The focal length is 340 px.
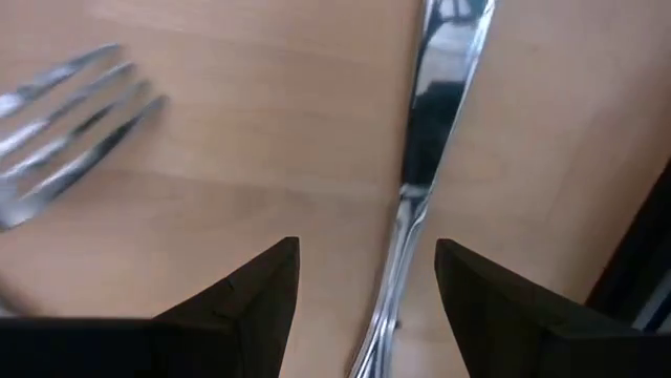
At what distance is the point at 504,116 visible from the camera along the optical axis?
0.122 metres

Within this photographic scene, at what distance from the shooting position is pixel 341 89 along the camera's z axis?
0.378ft

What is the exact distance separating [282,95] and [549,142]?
3.93 inches

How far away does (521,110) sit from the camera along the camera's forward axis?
0.121 metres

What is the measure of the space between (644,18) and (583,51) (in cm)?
2.0

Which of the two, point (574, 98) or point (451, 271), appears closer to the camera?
point (451, 271)

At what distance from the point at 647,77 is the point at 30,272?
0.813 feet

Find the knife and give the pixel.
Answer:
(420, 158)

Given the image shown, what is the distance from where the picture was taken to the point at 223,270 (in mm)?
143

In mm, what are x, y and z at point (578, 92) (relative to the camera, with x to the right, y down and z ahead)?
(85, -35, 119)

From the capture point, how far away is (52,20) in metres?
0.106

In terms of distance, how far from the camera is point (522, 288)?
0.236ft

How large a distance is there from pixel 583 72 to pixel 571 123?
0.057 ft

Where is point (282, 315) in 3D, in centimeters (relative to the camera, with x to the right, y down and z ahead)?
(-1.3, 3.0, 8.2)

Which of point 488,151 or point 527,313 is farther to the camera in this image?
point 488,151

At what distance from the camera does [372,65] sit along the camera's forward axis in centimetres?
11.2

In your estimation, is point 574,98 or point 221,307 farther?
point 574,98

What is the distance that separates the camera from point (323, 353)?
0.163 metres
